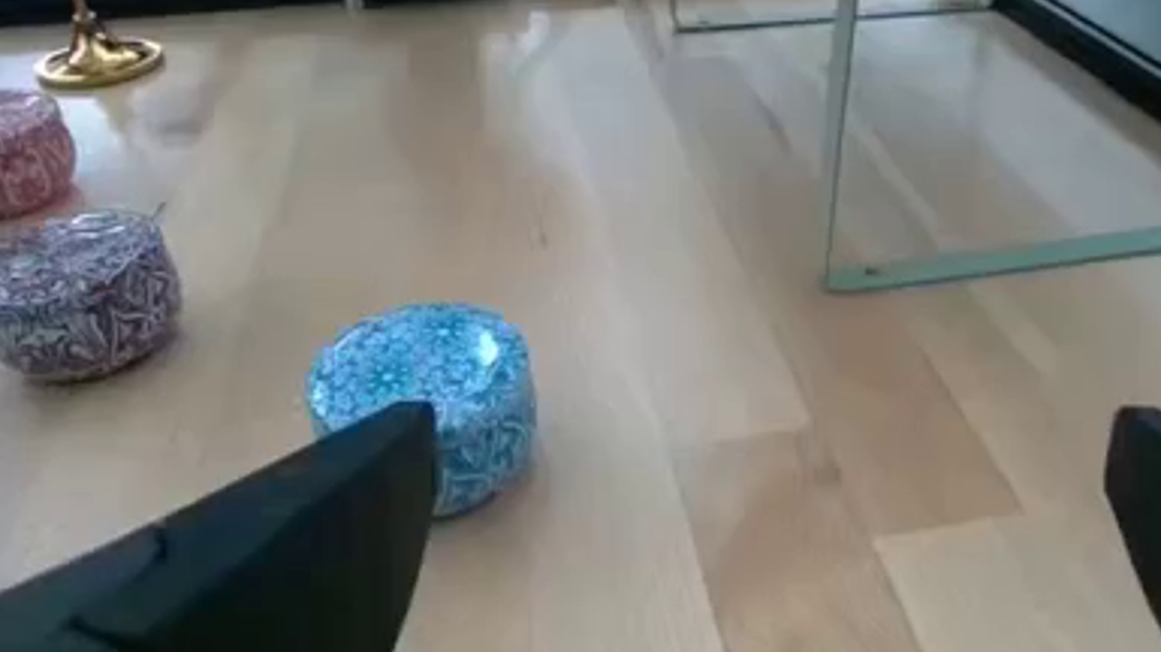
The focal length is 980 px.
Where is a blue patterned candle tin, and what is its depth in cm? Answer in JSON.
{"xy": [438, 351], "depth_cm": 27.4}
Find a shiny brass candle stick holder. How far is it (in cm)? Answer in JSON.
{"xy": [104, 58], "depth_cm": 55.7}
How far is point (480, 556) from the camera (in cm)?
26.5
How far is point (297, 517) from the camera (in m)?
0.076
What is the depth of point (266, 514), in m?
0.076
